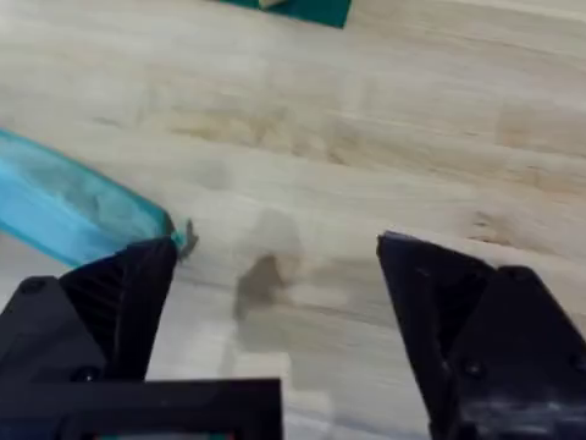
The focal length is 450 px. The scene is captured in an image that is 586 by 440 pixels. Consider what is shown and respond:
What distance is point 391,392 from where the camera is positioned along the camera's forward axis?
38.6 cm

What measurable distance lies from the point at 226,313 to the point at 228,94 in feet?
0.675

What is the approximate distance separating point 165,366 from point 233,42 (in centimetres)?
31.1

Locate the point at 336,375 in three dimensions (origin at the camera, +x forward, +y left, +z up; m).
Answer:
(0.388, -0.037, -0.134)

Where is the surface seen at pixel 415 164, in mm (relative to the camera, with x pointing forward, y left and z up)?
(414, -112, 51)

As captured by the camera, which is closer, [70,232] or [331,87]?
[70,232]

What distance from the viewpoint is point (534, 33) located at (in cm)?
43.1

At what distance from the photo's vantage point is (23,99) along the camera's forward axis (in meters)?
0.427

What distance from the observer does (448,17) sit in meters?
0.434

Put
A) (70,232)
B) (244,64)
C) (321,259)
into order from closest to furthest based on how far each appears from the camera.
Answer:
(70,232) → (321,259) → (244,64)

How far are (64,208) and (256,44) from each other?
235mm

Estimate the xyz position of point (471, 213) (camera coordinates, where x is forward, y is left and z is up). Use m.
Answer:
(0.407, -0.160, 0.006)

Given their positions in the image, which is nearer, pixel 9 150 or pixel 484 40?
pixel 9 150

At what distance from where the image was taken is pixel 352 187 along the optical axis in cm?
41.1

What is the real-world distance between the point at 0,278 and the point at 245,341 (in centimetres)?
23.4

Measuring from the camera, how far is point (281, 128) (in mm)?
420

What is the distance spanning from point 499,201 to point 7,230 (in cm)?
43.1

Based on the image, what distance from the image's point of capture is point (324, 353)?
391 mm

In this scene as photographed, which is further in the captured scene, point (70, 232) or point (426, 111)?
point (426, 111)

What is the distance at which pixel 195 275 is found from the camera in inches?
15.77

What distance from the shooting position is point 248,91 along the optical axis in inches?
16.77

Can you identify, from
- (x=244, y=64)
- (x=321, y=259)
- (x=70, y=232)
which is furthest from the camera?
(x=244, y=64)

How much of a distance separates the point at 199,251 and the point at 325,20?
25.3 cm
